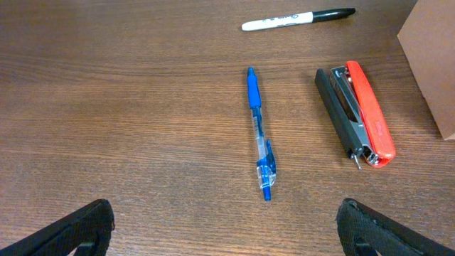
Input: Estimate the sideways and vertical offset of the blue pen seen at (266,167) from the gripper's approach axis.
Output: 3.2 centimeters right / 4.2 centimeters down.
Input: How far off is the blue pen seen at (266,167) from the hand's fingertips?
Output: 10.3 centimeters.
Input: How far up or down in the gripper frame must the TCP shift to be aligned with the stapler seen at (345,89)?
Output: 1.2 centimeters up.
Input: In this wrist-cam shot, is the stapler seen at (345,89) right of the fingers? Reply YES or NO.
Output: YES.
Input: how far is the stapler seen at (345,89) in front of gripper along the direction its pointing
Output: 13.4 centimeters.
